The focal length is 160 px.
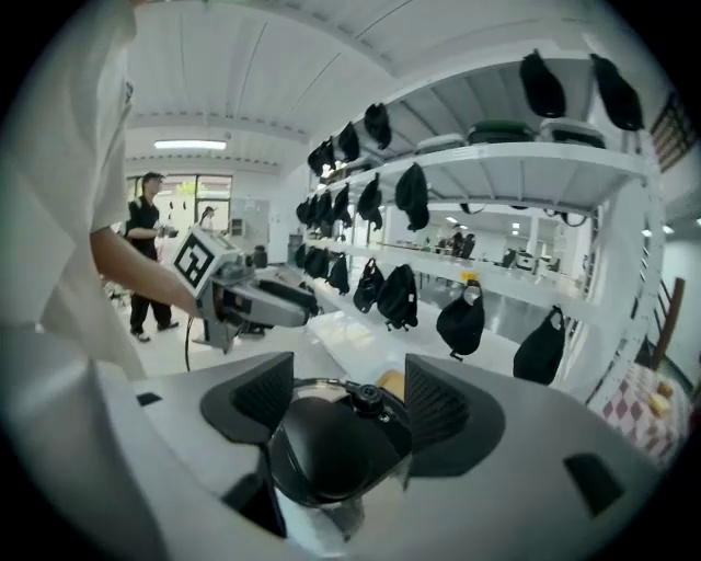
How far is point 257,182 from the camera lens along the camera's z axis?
364.4cm

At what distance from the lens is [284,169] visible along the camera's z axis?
3.782 m

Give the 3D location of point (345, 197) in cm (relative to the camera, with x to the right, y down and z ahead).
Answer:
(-1.4, -44.5, 89.4)

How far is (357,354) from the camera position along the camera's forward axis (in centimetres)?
127.4

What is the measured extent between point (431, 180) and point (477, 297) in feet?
2.099

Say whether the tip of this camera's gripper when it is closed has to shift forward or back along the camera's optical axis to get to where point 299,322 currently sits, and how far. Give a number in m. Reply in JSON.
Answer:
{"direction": "forward", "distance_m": 0.074}

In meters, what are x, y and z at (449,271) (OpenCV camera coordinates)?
(0.353, -0.015, 0.523)

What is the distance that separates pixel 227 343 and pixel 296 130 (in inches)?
133.82

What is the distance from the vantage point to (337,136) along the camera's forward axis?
98.0 cm

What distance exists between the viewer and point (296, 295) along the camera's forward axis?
0.238 meters

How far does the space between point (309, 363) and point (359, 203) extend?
4.393 ft

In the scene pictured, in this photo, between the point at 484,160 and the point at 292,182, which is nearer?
the point at 484,160

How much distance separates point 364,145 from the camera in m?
1.106

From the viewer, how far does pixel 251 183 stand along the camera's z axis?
11.662ft

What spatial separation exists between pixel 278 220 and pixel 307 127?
8.156ft

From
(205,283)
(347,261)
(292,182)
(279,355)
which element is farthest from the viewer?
(292,182)

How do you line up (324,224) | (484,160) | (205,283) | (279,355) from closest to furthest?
(279,355), (205,283), (484,160), (324,224)

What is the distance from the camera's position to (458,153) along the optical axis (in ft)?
1.435

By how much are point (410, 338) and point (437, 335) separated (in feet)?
0.552

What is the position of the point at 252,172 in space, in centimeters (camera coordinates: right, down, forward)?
(-246.3, -265.6, 351.4)

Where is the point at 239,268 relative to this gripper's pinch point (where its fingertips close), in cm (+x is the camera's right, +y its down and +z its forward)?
(-13.7, -6.2, 9.0)

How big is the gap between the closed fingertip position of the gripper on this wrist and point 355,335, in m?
1.521

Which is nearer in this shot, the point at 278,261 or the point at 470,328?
the point at 470,328

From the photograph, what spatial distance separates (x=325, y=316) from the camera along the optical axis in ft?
6.066

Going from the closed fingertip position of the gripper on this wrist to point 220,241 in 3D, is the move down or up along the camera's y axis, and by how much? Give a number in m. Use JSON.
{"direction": "up", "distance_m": 0.098}

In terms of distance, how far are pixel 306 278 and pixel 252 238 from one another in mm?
3148
